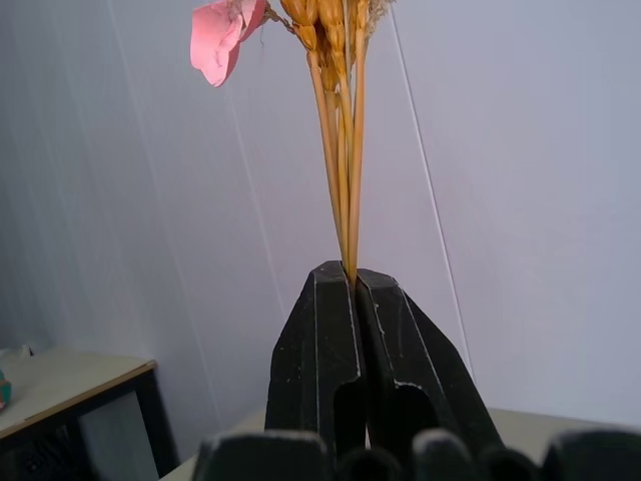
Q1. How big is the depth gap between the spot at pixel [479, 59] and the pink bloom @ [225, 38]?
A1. ~0.375 meters

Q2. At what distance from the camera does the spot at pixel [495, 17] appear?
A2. ~0.473 meters

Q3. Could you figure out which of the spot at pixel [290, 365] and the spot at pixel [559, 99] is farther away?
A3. the spot at pixel [559, 99]

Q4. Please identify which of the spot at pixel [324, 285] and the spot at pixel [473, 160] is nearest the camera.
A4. the spot at pixel [324, 285]

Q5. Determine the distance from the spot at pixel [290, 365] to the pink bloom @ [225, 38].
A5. ~0.098 meters

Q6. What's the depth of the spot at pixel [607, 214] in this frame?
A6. ~0.434 meters

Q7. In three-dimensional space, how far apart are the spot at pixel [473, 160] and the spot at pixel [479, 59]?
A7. ~0.124 meters

